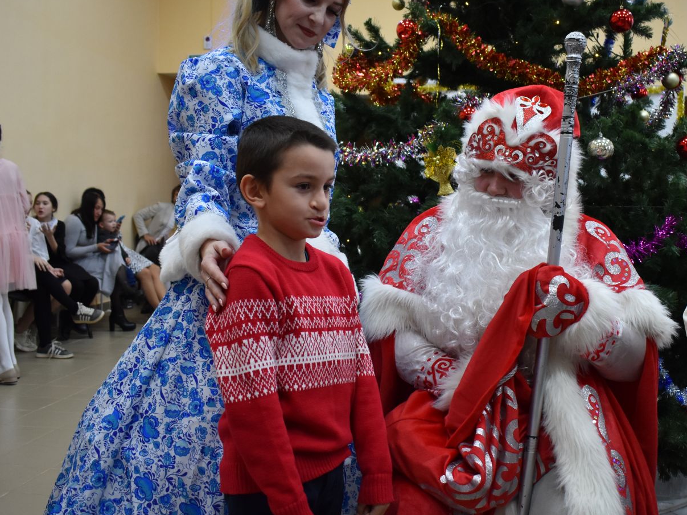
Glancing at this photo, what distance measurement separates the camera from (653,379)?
1877mm

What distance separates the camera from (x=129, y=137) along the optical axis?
9.58 m

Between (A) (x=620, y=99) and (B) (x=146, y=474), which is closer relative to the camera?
(B) (x=146, y=474)

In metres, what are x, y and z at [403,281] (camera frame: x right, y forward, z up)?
(0.17, 2.06, -0.07)

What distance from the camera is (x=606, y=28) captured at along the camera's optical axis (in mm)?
2946

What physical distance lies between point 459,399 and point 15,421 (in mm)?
3520

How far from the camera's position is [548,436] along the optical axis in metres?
1.79

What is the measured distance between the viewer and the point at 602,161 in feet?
9.07

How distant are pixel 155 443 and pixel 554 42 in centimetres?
211

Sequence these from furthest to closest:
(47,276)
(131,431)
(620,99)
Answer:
(47,276)
(620,99)
(131,431)

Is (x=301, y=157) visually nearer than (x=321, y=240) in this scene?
Yes

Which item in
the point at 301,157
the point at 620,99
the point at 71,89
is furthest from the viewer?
the point at 71,89

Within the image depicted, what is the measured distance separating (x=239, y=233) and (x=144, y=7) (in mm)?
8786

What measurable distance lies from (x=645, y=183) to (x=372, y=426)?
167cm

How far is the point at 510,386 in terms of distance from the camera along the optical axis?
184 cm

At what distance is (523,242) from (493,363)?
1.25 ft

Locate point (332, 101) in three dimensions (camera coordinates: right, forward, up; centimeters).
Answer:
(-3, 212, 44)

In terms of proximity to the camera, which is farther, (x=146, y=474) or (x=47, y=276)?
(x=47, y=276)

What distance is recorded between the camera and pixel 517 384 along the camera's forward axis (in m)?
1.88

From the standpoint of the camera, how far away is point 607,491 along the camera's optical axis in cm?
168

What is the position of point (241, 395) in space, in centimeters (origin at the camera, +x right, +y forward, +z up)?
(-19, 143, -26)

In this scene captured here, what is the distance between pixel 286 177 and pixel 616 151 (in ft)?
5.54

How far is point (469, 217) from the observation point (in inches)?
80.8
